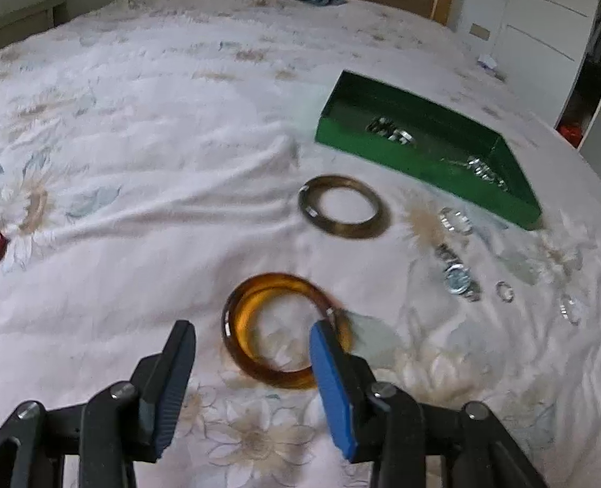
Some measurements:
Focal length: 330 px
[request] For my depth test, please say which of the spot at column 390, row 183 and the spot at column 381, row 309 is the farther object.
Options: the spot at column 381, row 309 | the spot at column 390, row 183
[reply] the spot at column 390, row 183
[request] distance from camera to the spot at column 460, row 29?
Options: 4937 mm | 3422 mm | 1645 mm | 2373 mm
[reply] 1645 mm
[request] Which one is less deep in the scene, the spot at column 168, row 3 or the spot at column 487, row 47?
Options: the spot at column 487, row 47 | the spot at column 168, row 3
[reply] the spot at column 168, row 3
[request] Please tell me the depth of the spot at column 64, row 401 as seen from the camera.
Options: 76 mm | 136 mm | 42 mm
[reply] 136 mm
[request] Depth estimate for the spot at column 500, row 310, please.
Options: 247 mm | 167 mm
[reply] 247 mm
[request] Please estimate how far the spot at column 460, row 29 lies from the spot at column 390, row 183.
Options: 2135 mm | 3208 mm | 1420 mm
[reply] 2135 mm
